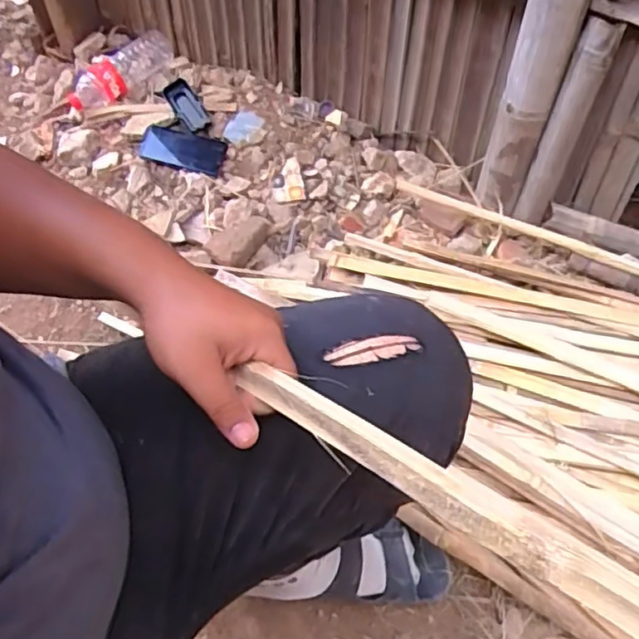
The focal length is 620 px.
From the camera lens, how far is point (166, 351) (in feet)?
1.305

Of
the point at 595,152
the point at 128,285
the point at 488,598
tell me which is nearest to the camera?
the point at 128,285

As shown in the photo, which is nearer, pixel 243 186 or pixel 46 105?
pixel 243 186

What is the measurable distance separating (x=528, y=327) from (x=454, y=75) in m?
0.446

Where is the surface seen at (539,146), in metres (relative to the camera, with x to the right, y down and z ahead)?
(0.343, -0.269, 0.963)

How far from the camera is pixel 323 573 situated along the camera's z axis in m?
0.713

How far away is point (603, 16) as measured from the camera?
80.5cm

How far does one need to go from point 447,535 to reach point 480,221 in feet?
1.761

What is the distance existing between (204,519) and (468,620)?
48.5cm

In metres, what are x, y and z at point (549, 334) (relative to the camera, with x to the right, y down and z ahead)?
(0.333, 0.021, 0.895)

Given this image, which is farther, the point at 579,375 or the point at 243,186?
the point at 243,186

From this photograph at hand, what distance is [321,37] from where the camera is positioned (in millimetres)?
1137

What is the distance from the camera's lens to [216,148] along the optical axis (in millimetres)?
1130

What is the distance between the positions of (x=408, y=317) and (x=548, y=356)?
0.495m

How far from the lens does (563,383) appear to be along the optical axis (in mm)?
868

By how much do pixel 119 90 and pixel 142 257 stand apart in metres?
0.953

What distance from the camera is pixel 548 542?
289mm

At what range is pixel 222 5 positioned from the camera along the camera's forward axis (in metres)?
1.196

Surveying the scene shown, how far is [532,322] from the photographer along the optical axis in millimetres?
909

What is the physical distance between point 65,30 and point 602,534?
1.410 metres

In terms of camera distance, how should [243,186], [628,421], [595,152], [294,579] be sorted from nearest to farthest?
[294,579] → [628,421] → [595,152] → [243,186]

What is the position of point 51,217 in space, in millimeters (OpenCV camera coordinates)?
(-179, -69, 414)
